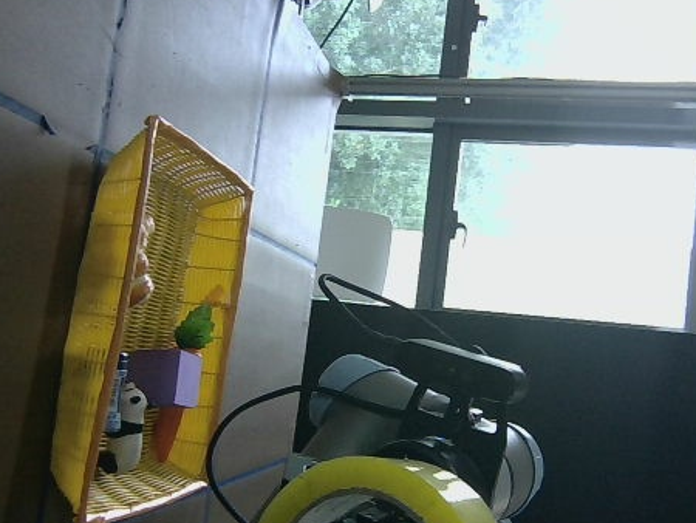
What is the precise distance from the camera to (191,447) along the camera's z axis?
0.91 metres

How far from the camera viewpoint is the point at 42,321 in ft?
2.20

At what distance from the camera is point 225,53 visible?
1.02 m

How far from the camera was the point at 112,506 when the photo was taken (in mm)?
708

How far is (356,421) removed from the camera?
607 mm

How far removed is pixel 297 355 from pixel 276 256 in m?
0.26

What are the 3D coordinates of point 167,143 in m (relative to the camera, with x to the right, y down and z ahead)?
(-0.187, -0.123, 0.764)

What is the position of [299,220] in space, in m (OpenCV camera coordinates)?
(-0.093, -0.078, 1.389)

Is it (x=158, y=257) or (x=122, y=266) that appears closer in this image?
(x=122, y=266)

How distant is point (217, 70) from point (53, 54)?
0.34 meters

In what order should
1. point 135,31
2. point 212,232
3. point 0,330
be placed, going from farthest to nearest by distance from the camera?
point 212,232 > point 135,31 > point 0,330

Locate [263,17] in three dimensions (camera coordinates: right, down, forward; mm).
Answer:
(-129, -375, 1138)

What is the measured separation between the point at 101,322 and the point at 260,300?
541 millimetres

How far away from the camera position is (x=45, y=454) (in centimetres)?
68.5

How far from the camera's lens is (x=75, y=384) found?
68.4cm

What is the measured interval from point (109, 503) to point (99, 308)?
0.20 meters

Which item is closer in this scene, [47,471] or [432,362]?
[432,362]

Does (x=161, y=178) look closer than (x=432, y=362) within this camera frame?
No

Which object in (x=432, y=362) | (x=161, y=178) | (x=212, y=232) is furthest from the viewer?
(x=212, y=232)

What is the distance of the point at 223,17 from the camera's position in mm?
1003

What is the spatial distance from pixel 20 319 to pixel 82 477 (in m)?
0.15

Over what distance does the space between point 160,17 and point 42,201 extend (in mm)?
292

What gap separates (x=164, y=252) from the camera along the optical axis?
34.39 inches
